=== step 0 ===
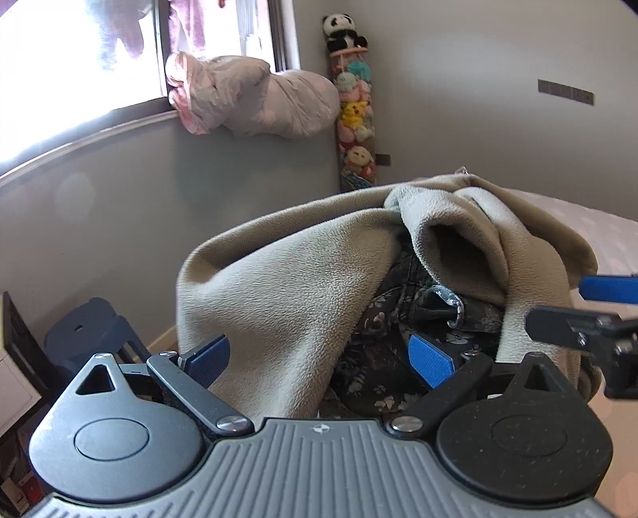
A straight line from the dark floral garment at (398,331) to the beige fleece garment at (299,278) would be 0.077 m long.
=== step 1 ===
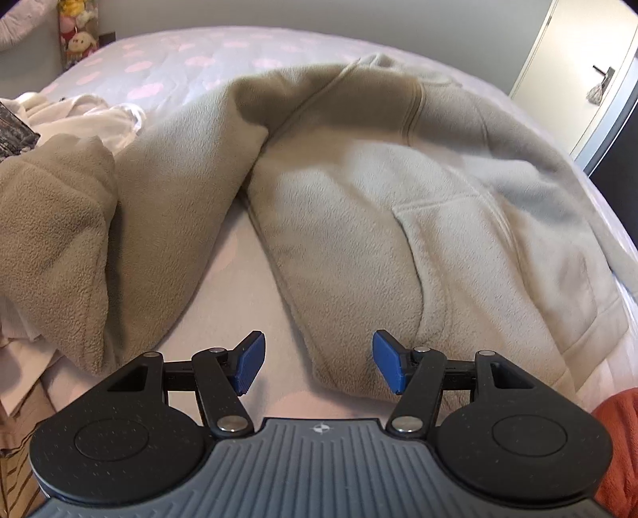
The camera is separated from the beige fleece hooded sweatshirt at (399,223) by 0.237 m.
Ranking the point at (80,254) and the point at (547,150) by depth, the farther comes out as the point at (547,150).
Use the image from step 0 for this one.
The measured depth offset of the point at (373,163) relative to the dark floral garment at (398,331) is 1.722 m.
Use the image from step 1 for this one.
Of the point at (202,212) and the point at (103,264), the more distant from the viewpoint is the point at (202,212).
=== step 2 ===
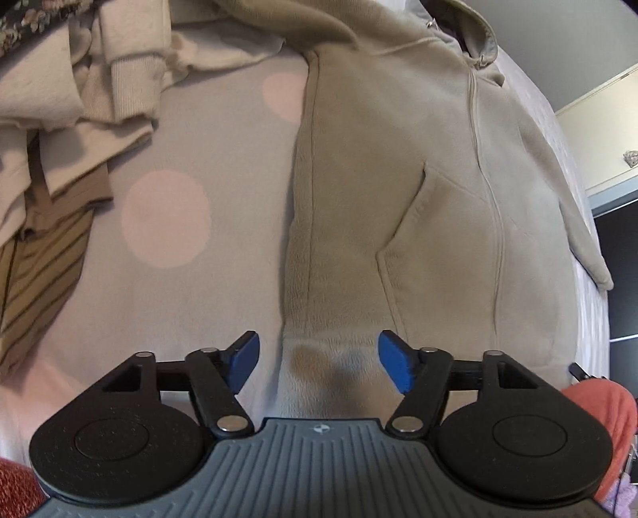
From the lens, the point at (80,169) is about 0.152 m away.
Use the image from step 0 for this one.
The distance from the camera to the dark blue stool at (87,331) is 0.615 m.
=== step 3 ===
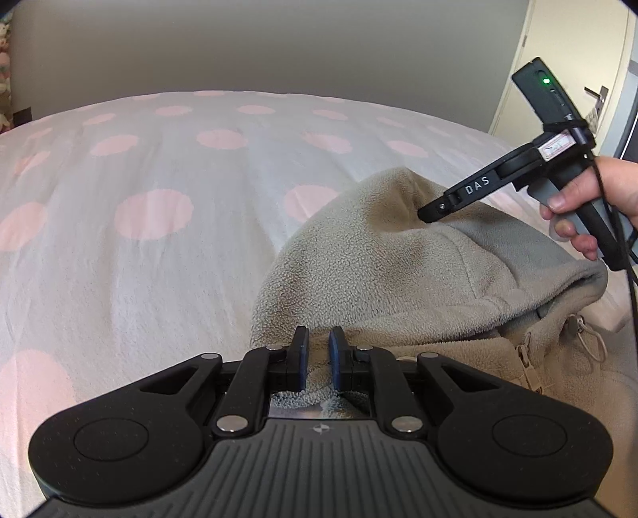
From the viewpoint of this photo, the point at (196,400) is 0.070 m away.
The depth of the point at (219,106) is 0.448 m.
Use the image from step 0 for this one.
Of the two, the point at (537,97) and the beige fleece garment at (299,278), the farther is the point at (537,97).
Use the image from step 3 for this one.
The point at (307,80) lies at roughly 1.202 m from the camera.
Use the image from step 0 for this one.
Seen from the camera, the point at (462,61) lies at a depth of 1.341 m.
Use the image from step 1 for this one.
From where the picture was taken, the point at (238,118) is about 0.240 m away.
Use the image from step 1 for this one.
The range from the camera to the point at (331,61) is 0.587 m.
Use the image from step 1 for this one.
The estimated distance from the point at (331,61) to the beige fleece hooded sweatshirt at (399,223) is 0.578 m.
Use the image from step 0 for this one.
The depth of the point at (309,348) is 0.167 m.
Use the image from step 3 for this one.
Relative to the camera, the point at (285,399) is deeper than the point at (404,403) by 0.056 m.
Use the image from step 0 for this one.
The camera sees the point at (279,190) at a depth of 1.563 m.
